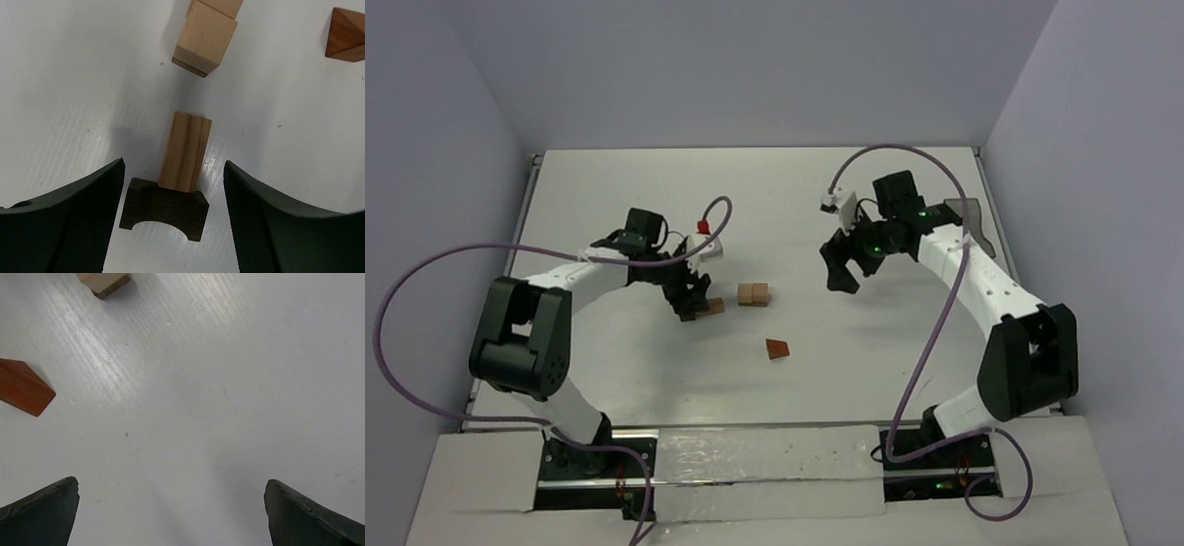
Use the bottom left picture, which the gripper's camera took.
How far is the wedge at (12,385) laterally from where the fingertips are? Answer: Left by 13.3 centimetres.
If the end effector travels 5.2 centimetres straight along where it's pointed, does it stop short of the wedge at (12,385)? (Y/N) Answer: Y.
